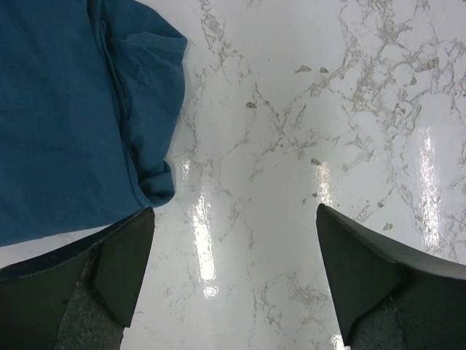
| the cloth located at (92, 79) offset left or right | 0.115 meters left. |
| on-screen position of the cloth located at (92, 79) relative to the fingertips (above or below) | Above. |
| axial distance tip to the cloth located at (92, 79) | 0.126 meters. |
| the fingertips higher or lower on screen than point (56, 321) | Higher. |
